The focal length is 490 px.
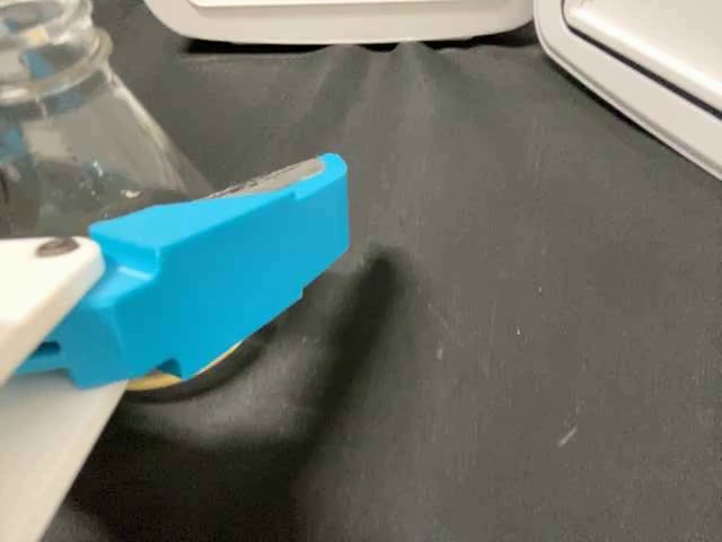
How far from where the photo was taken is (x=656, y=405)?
166 millimetres

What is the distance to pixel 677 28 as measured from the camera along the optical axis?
0.751 ft

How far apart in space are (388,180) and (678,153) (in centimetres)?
14.5

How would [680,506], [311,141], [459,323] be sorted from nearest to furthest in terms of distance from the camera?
[680,506], [459,323], [311,141]

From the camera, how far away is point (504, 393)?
0.561 ft

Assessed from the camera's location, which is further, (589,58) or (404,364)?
(589,58)

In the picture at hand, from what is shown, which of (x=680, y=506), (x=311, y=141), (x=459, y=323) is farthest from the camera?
(x=311, y=141)

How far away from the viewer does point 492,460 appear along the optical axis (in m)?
0.157

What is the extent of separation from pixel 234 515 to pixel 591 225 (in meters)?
0.184

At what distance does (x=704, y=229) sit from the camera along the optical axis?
0.703 ft

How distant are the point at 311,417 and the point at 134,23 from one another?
358 millimetres

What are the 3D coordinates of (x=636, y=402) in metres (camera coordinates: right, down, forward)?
(0.094, 0.044, 0.167)

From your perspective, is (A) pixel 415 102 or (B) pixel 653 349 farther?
(A) pixel 415 102

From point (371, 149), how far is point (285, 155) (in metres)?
0.047

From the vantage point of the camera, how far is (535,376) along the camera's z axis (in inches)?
6.87

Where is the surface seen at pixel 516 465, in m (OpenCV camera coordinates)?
(0.050, 0.061, 0.156)

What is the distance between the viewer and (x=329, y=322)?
194mm

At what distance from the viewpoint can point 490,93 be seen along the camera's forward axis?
29.5cm

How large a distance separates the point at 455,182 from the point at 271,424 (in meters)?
0.145

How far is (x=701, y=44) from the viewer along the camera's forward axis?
22.1cm

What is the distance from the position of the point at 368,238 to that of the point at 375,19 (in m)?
0.184

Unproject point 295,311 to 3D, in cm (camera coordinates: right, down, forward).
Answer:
(-2.5, 1.6, 19.8)

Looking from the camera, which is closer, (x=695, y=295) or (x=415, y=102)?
(x=695, y=295)
